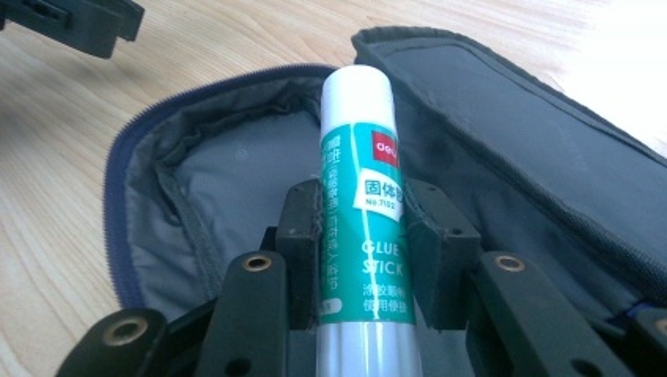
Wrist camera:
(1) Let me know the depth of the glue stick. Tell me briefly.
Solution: Its depth is about 8.1 centimetres.
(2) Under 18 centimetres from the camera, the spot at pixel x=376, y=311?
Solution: Yes
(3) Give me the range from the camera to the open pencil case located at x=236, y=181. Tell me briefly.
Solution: It's roughly 17.3 centimetres from the lens.
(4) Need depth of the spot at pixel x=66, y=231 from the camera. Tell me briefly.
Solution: It's roughly 17.6 centimetres from the lens.
